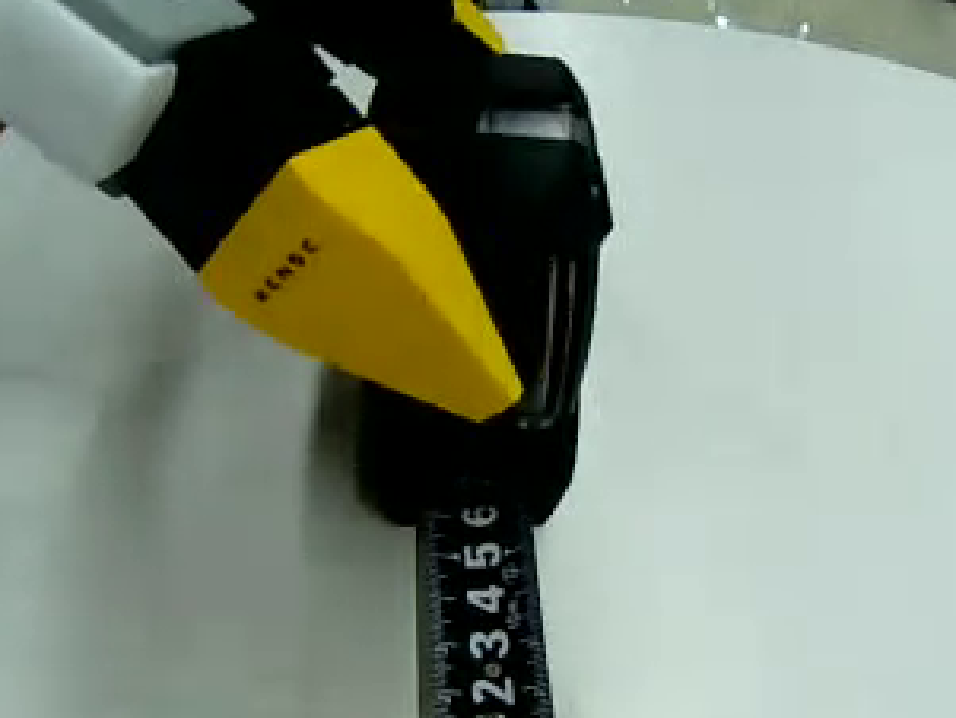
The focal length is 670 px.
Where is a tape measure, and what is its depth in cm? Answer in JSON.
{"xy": [484, 675], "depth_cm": 12.1}
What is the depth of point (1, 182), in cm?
24.0
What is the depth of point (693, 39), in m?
0.311
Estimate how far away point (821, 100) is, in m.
0.285
